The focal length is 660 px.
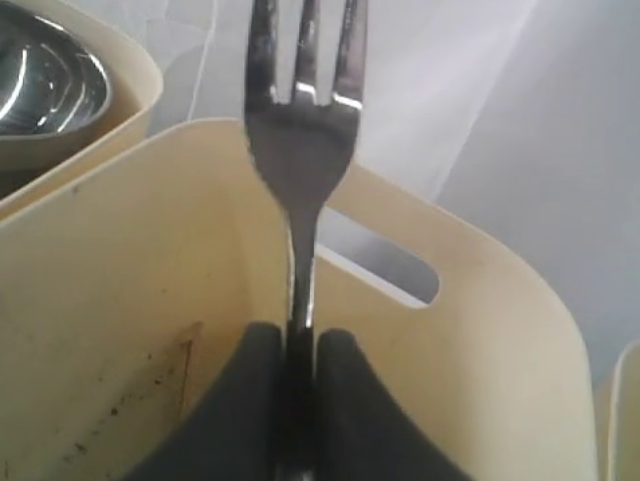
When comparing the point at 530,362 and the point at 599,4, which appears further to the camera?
the point at 599,4

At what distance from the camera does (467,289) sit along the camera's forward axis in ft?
0.958

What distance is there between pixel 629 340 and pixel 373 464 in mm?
484

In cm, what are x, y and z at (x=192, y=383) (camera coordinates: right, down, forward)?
(-6.3, 7.0, 33.1)

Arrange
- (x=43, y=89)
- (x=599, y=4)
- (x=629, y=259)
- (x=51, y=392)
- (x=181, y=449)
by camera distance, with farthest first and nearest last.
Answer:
(x=629, y=259) > (x=599, y=4) > (x=43, y=89) > (x=51, y=392) > (x=181, y=449)

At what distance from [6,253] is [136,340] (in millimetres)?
115

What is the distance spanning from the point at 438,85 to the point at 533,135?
74 millimetres

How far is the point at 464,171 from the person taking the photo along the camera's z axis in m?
0.489

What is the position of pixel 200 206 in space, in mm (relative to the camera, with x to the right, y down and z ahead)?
(-54, -15, 295)

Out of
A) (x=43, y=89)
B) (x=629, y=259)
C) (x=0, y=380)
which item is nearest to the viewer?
(x=0, y=380)

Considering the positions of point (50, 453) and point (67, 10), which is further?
point (67, 10)

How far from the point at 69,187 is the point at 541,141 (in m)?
0.344

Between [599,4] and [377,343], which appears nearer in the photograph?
[377,343]

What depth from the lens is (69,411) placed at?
26.6 cm

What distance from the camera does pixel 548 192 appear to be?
0.473m

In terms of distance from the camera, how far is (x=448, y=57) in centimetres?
45.9

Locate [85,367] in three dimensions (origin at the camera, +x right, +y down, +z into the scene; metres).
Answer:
(-0.093, 0.050, 0.264)

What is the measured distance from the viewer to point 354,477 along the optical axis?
0.079 metres

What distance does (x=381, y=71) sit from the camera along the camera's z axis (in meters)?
0.485

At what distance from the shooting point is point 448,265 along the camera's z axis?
11.59 inches

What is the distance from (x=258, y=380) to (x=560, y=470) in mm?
156

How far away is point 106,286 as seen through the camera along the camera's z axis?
0.253 metres

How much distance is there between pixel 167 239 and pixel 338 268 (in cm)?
8.3
